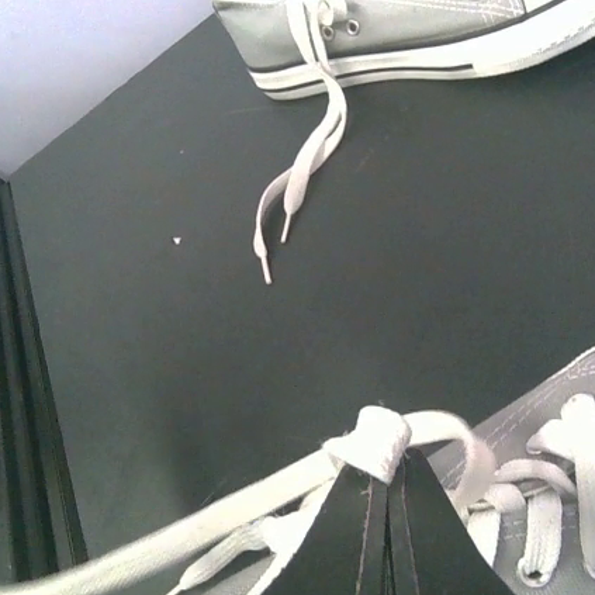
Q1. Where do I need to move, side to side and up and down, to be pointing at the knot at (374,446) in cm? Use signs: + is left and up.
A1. [0.2, 0.9]

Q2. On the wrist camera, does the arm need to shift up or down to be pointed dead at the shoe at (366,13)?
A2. up

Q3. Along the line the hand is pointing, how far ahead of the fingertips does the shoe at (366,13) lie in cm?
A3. 27.5

